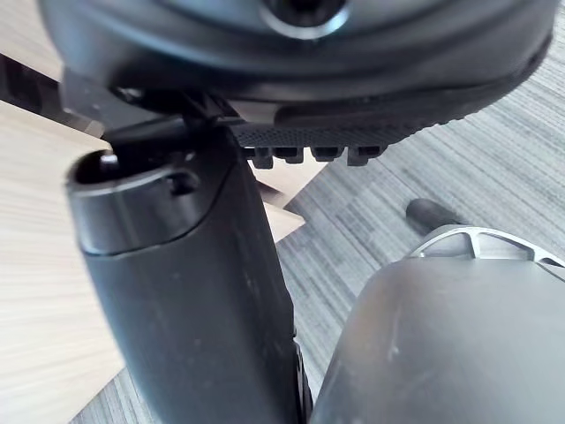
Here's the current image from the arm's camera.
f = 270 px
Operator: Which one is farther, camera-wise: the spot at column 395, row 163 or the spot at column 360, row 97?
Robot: the spot at column 395, row 163
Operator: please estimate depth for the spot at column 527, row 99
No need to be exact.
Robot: 21 inches
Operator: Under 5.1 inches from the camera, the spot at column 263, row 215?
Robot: yes
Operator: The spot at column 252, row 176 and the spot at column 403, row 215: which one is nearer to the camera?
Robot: the spot at column 252, row 176
